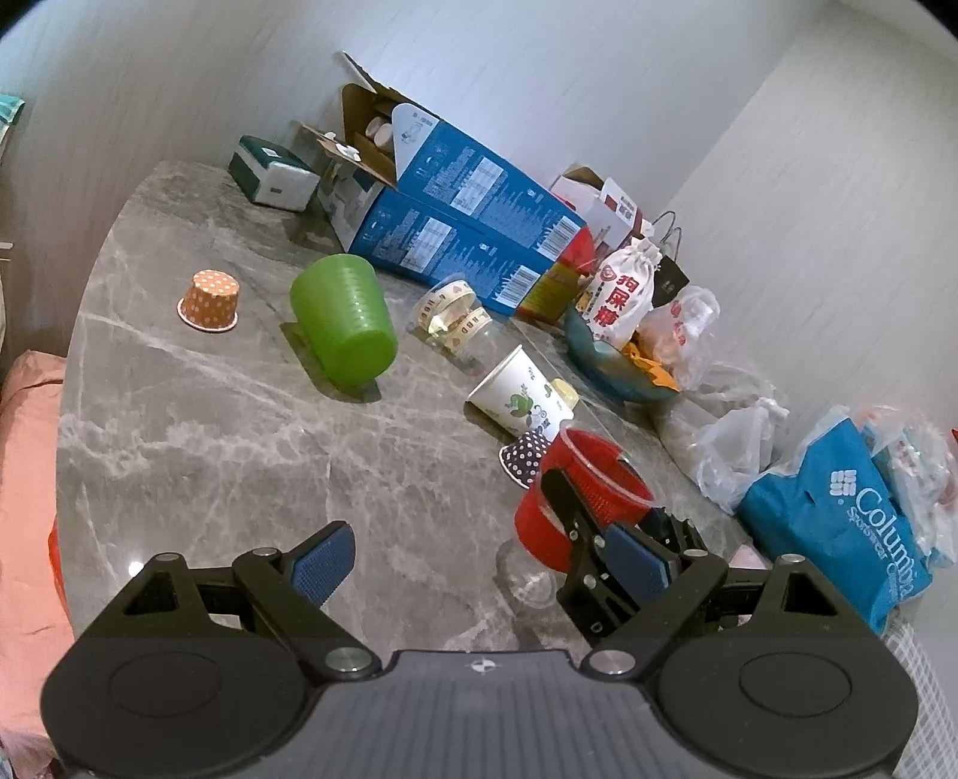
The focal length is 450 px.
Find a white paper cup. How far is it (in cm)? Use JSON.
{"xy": [521, 393], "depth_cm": 38.0}
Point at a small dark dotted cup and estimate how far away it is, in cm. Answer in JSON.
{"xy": [527, 456], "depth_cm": 36.1}
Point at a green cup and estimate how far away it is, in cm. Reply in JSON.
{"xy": [345, 318], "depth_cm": 29.5}
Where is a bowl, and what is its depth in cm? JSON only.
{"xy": [605, 360], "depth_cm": 66.0}
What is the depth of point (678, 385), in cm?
69.8
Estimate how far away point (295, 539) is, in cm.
20.6
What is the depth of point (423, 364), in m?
0.422
